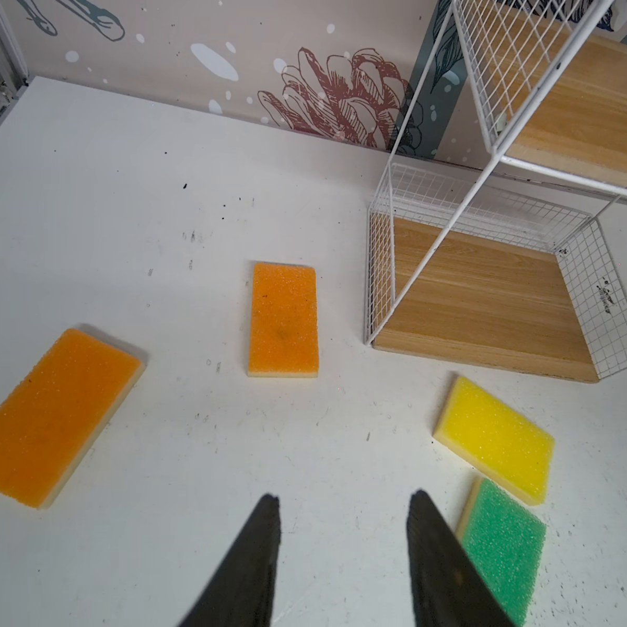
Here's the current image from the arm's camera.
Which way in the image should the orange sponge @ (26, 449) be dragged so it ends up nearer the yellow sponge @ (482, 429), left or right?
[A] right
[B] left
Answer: A
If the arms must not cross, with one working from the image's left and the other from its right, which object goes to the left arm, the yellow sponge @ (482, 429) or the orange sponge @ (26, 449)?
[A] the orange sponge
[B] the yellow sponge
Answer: A
